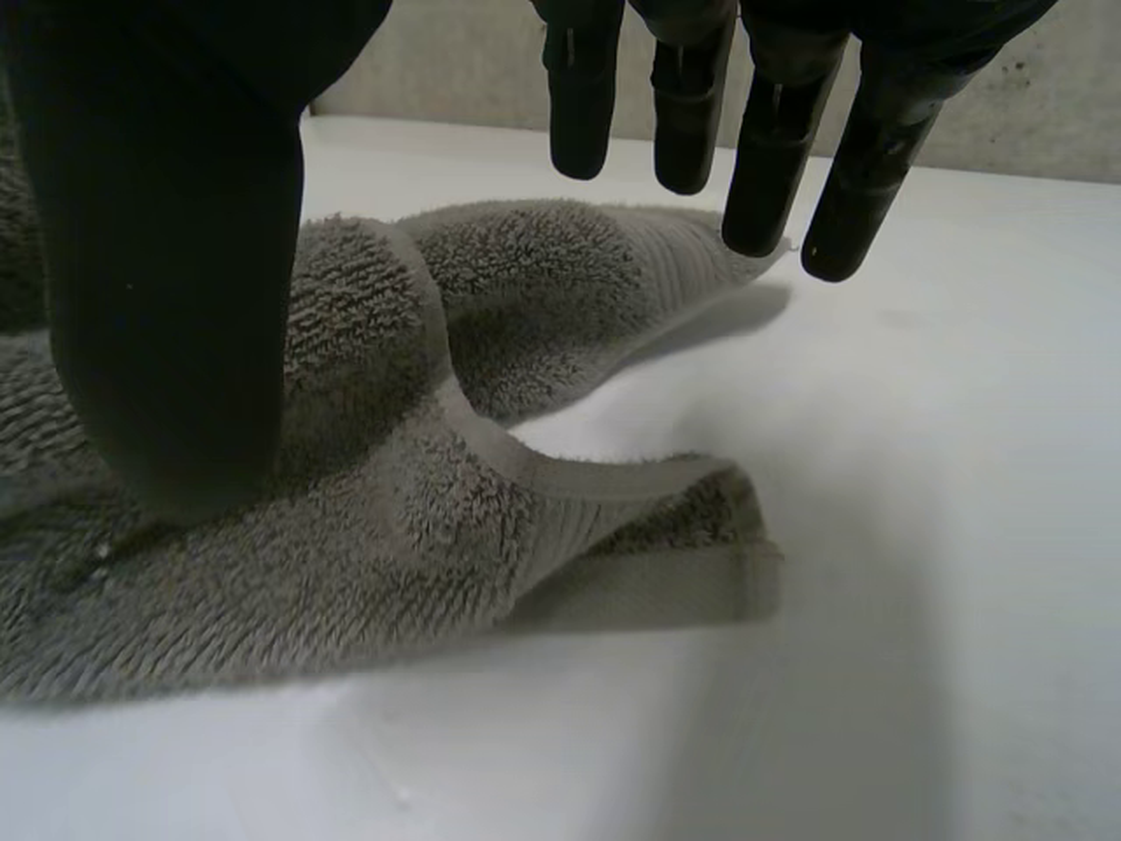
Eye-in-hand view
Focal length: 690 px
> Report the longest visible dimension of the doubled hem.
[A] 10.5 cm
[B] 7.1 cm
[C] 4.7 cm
[B] 7.1 cm
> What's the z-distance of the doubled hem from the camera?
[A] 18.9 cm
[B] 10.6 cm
[A] 18.9 cm
